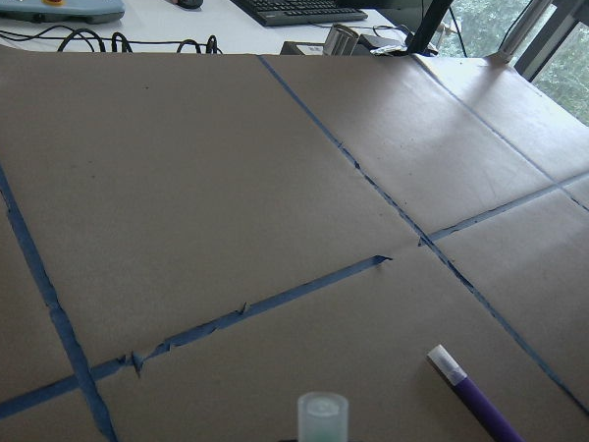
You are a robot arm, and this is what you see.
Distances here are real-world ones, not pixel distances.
Euclidean the point at (x=275, y=302)–the point at (x=530, y=421): 25.8 cm.
measured depth of the point at (x=96, y=185): 42.1 cm.
depth of the point at (x=392, y=308): 44.9 cm.
which farther the point at (x=530, y=421) vs the point at (x=549, y=111): The point at (x=549, y=111).
